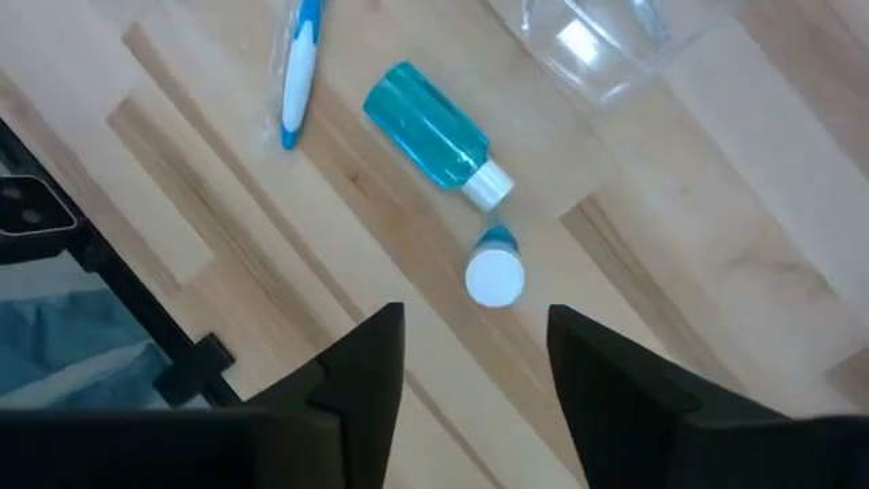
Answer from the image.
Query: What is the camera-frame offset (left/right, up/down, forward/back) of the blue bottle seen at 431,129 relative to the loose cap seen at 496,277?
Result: 2cm left, then 7cm up, then 7cm forward
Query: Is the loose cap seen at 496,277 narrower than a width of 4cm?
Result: yes
